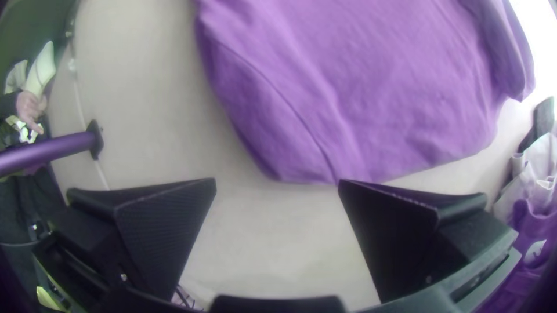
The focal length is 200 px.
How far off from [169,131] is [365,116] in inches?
6.90

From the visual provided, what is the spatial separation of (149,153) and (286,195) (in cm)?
14.9

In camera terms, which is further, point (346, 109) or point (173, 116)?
point (173, 116)

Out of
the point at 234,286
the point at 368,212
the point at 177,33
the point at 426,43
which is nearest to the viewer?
the point at 368,212

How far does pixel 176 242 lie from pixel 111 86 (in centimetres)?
23.1

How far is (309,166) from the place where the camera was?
0.143 meters

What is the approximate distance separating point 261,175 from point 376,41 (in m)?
0.146

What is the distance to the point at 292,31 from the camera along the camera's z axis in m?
0.142

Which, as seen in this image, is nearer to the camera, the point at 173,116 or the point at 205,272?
the point at 173,116

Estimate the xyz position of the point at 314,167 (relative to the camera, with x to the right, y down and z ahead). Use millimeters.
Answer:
(26, 25, 144)

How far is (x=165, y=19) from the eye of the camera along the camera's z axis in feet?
0.516

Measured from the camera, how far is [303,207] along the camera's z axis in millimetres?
163

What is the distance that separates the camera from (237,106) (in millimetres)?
149

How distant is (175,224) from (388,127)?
15.5 centimetres

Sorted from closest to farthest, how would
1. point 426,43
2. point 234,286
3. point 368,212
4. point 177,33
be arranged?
point 368,212, point 426,43, point 177,33, point 234,286

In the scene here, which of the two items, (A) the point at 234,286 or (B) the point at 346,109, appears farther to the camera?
(A) the point at 234,286

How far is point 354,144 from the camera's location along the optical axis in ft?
0.474

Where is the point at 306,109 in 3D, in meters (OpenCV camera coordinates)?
(0.020, -0.017, 0.141)

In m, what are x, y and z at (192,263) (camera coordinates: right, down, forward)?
(-0.112, 0.168, 0.198)

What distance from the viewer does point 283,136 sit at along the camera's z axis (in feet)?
0.459

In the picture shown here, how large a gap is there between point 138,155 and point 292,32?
0.670 feet

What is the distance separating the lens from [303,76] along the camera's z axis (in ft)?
0.468

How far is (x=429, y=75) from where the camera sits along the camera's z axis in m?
0.130
